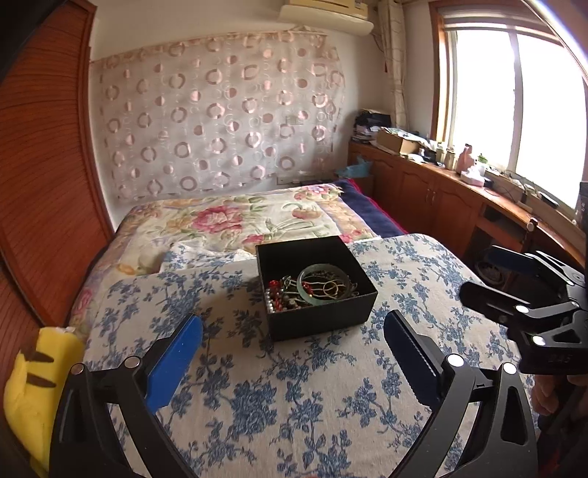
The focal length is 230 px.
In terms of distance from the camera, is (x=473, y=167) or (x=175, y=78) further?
(x=175, y=78)

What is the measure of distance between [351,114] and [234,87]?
115.8 centimetres

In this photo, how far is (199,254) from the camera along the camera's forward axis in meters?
0.841

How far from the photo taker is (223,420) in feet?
0.558

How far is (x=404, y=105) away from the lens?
63.90 inches

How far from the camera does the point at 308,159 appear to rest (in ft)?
6.719

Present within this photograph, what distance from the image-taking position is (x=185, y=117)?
1.521 metres

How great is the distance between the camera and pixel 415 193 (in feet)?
4.747

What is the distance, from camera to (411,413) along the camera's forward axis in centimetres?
16.8

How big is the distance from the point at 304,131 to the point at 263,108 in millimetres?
437

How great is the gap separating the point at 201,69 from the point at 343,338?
2.100 m

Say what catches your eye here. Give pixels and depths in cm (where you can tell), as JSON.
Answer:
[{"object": "floral quilt", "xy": [235, 221], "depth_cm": 110.7}, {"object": "green bangle", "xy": [323, 285]}, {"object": "black open box", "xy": [323, 318], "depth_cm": 24.5}, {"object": "blue-flowered cloth", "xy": [257, 397], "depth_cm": 19.5}, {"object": "yellow plush toy", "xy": [33, 386]}]

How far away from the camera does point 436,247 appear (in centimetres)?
42.2

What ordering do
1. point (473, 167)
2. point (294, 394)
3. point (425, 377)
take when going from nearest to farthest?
point (425, 377)
point (294, 394)
point (473, 167)

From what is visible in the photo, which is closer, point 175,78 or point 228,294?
point 228,294

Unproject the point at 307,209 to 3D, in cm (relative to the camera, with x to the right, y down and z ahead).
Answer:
(7.4, -22.0, 120.6)

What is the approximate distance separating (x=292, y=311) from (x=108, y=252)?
101.9 cm

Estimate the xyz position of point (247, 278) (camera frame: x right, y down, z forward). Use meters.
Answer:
(-0.073, 0.044, 0.347)
